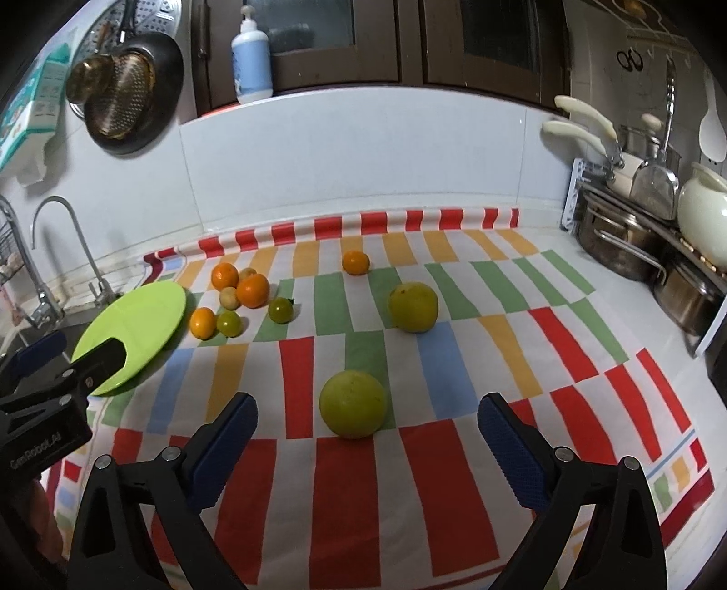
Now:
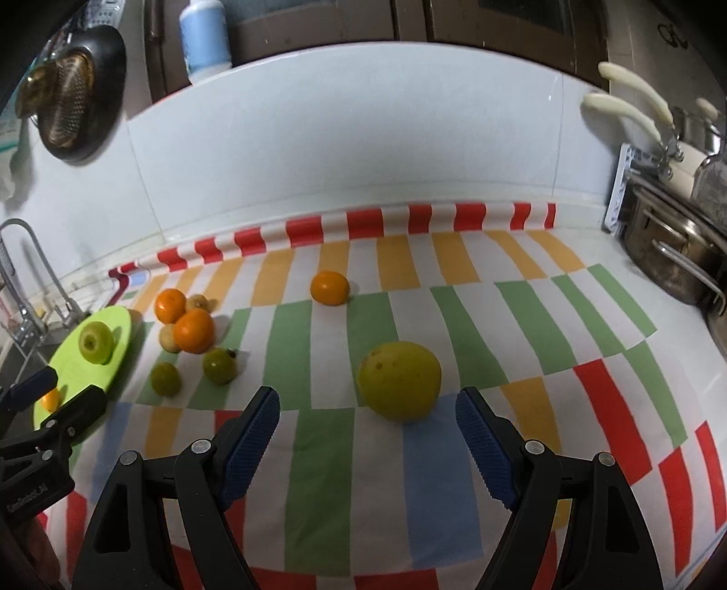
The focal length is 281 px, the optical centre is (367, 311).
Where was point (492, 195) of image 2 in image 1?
[468, 202]
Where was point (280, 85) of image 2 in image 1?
[315, 114]
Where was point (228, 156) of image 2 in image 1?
[269, 165]
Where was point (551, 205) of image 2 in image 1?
[515, 210]
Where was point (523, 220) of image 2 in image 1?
[492, 221]
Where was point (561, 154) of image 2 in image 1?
[524, 170]
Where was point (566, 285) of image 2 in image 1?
[523, 264]
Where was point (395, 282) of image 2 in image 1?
[400, 261]
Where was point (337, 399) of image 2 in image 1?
[371, 325]
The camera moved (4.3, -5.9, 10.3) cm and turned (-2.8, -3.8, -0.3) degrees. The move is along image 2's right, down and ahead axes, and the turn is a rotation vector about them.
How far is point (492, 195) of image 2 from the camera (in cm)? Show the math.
Same point in image 1: (468, 202)
Lens distortion: too large to triangulate
Depth: about 32.8 cm
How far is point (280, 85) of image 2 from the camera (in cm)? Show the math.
Same point in image 1: (315, 114)
Lens distortion: too large to triangulate
Depth: about 22.6 cm
